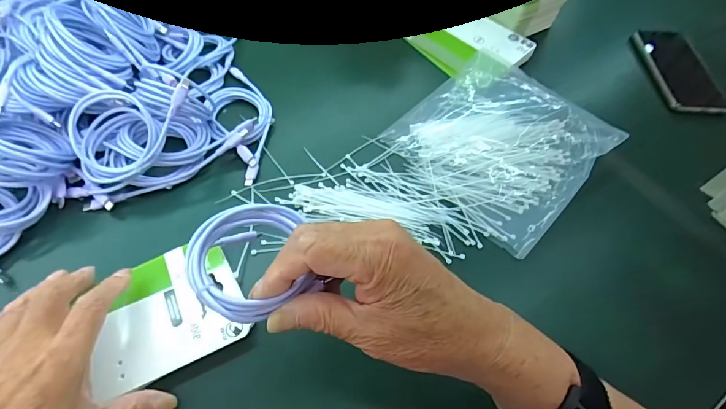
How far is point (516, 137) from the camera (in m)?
0.434
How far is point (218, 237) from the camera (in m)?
0.239
